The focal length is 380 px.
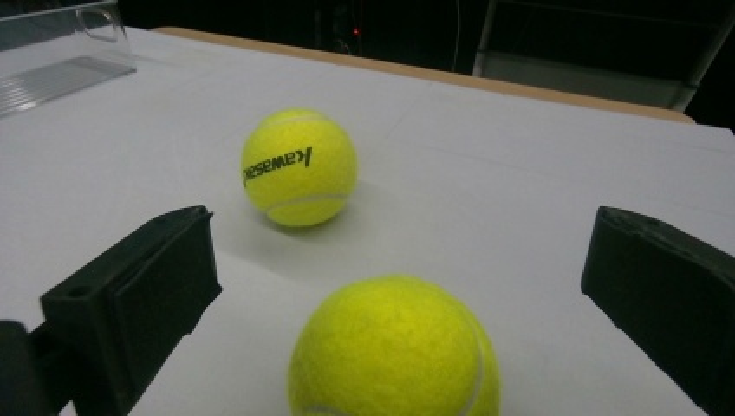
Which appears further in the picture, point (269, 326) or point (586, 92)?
point (586, 92)

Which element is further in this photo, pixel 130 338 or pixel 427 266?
pixel 427 266

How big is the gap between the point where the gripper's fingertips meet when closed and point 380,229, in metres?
0.115

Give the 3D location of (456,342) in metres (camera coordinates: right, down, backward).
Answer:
(0.023, 0.035, -0.097)

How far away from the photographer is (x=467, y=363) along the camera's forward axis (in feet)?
0.314

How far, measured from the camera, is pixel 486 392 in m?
0.101

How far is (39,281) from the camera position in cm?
18.8

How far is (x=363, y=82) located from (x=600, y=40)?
4.112ft

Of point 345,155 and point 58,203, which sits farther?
point 58,203

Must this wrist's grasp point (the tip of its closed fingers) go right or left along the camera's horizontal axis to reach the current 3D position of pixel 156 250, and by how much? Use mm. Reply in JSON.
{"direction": "left", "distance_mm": 47}

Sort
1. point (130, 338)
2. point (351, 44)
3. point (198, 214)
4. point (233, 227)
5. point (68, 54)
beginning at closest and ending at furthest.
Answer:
point (130, 338) → point (198, 214) → point (233, 227) → point (68, 54) → point (351, 44)

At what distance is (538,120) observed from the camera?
0.351 m

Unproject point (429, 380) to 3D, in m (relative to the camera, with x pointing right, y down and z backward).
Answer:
(0.015, 0.041, -0.090)

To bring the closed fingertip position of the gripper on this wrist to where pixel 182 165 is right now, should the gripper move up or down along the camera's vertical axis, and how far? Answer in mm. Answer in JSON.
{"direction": "up", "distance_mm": 38}

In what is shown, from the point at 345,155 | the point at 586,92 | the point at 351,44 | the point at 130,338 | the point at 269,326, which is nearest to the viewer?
the point at 130,338

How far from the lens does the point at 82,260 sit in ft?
0.656

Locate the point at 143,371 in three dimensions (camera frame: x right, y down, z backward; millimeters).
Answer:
(-38, 28, -64)

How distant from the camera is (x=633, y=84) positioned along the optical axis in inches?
50.66

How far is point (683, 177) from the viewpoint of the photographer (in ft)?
0.931

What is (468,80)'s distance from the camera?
1.530 feet

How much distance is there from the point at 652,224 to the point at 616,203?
210 millimetres

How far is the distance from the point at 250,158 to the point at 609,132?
315 millimetres

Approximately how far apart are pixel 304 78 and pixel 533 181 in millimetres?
270

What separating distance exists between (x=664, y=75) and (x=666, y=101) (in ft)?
0.286

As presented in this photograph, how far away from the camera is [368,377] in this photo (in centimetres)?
9.0

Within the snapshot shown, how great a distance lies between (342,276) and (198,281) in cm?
12.0

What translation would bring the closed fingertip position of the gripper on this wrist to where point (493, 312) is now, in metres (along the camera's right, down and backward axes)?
(0.053, 0.045, -0.070)
